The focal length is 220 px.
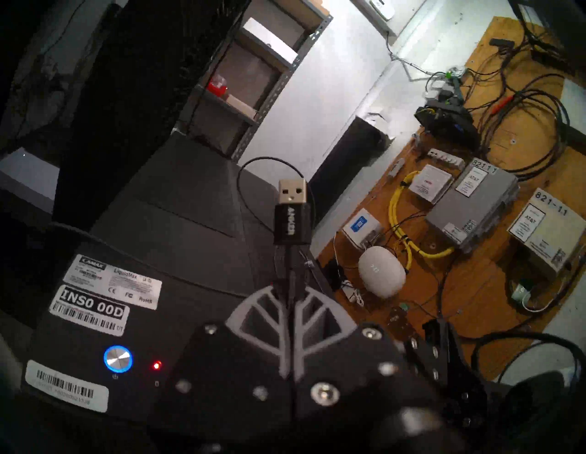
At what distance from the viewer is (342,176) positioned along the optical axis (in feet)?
5.49

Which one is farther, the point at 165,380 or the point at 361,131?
the point at 361,131

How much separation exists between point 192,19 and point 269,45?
1080mm

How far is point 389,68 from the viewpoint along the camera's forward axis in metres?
1.59

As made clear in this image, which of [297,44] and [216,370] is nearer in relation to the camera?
[216,370]

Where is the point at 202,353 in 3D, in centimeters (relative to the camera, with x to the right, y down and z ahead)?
(-2.8, 4.1, 6.6)

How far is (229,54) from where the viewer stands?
4.196 feet

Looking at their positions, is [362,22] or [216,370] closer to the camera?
[216,370]

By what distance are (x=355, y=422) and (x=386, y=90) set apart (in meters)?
2.07

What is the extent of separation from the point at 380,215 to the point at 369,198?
180mm

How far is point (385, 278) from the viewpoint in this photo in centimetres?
104.2

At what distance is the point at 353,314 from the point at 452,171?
0.93 metres

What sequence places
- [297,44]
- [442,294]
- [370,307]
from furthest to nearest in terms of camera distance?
1. [297,44]
2. [370,307]
3. [442,294]

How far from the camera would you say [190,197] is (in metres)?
0.33

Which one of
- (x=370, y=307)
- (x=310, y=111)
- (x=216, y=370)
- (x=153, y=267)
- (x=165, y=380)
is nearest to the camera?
(x=216, y=370)

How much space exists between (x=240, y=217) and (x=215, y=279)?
170 millimetres

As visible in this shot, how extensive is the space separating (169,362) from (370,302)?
1.22 metres

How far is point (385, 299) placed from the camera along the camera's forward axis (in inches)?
44.36

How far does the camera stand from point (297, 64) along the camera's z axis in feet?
3.90

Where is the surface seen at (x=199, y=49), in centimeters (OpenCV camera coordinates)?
(-18.1, -34.7, 38.5)

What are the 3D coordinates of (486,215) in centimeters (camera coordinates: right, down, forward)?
(76.2, -3.7, 76.4)

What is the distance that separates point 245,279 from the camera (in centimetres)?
25.6

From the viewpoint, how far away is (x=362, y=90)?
1659 mm
